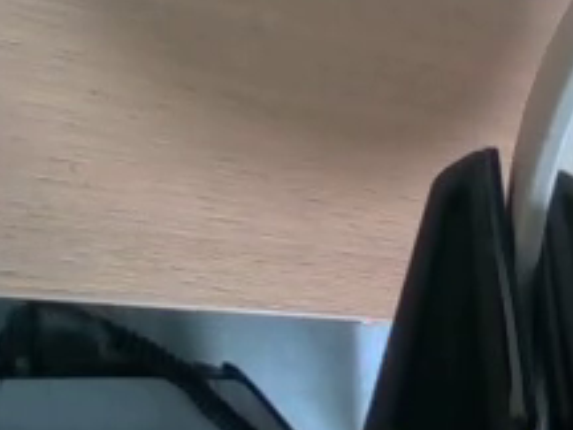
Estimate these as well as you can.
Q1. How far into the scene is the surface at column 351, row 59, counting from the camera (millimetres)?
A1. 169

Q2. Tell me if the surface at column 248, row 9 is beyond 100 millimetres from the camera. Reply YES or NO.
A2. YES

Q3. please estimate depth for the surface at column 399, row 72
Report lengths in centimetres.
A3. 17.4

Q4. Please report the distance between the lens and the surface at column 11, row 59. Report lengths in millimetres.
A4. 141

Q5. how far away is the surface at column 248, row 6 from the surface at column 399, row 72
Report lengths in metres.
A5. 0.035

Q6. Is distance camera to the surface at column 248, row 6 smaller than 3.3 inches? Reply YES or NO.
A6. NO

